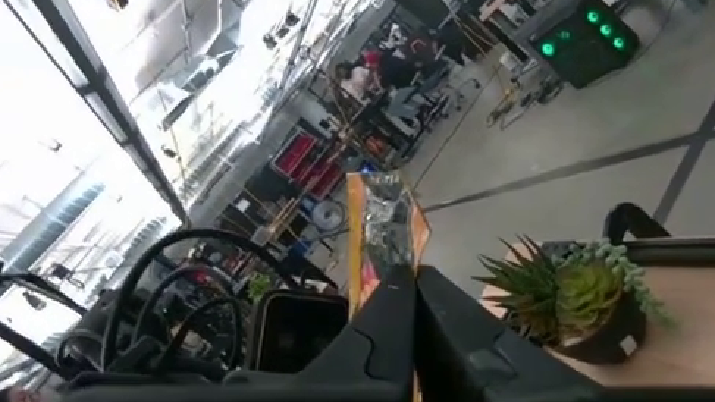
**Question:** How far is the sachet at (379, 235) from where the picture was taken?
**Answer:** 0.4ft or so.

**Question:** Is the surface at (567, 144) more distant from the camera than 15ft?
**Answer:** no

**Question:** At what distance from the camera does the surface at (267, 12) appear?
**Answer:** Maybe 15.3ft.

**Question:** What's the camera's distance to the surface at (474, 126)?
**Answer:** Around 17.1ft.

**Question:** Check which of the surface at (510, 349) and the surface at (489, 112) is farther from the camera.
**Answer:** The surface at (489, 112) is the farther one.

